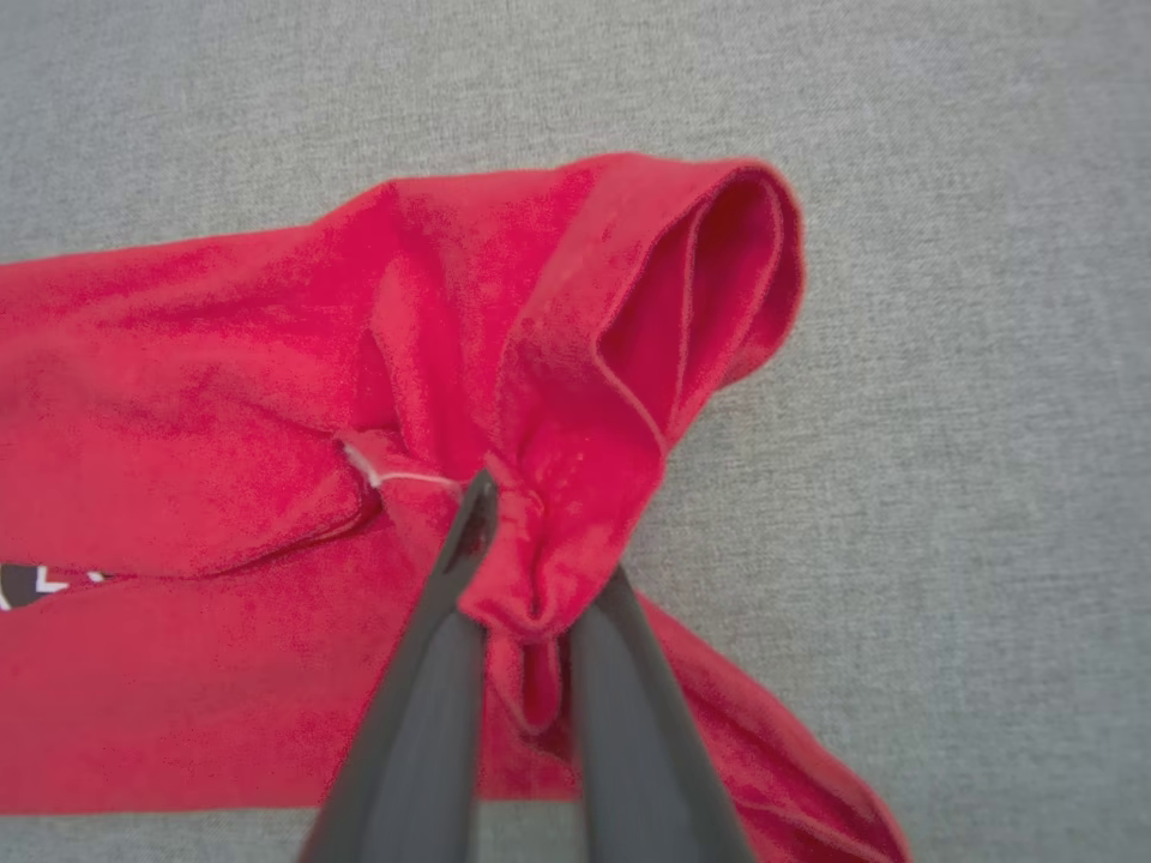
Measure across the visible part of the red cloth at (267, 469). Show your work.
Actual span ≈ 14.1 cm
Edge pixels: (260, 233), (279, 806)
Span in the image = √((279 − 260)² + (806 − 233)²) = 573 px
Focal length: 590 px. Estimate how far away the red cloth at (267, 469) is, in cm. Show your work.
Distance from the camera = focal length × actual span / span in the image = 590 × 14.1 / 573 = 14.5 cm
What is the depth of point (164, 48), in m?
0.19
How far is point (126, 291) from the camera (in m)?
0.16
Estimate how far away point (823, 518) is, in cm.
12.9
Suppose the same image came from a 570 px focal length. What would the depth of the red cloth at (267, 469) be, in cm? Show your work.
Distance from the camera = focal length × actual span / span in the image = 570 × 14.1 / 573 = 14.0 cm
